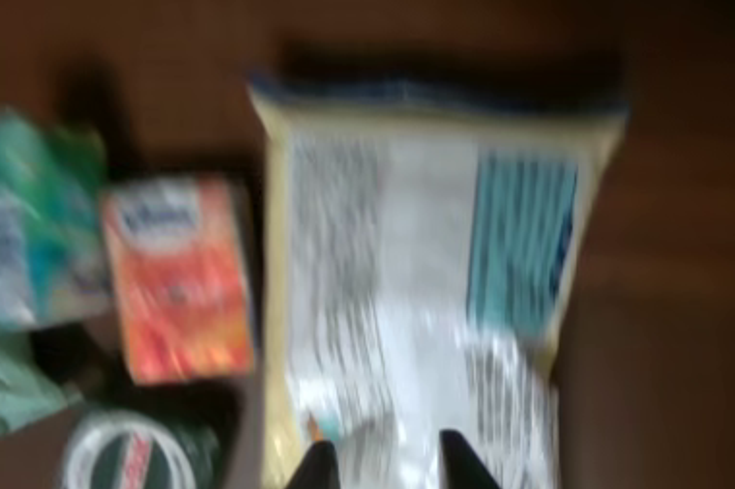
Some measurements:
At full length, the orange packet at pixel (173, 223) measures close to 3.0 inches.
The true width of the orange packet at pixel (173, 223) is 2.0 inches.
